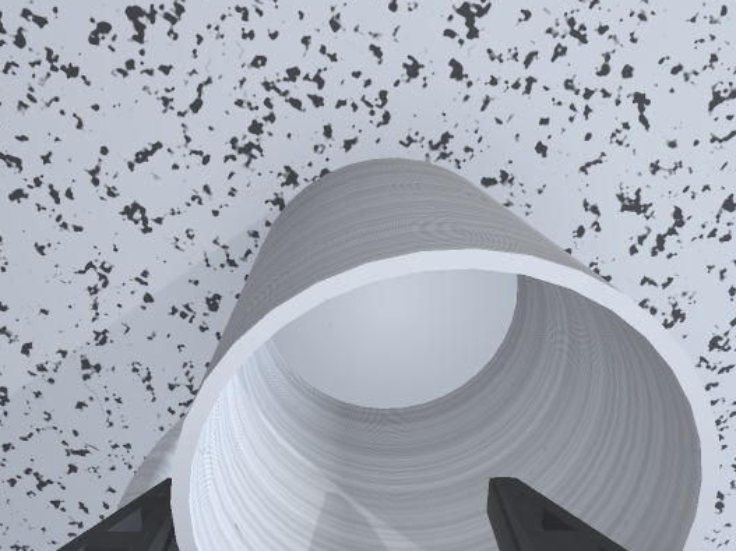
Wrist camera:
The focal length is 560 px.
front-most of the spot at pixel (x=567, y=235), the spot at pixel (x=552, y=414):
the spot at pixel (x=552, y=414)
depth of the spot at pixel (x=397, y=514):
154 millimeters
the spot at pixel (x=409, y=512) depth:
155 millimeters
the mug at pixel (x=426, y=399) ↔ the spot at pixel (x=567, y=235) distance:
74 millimeters
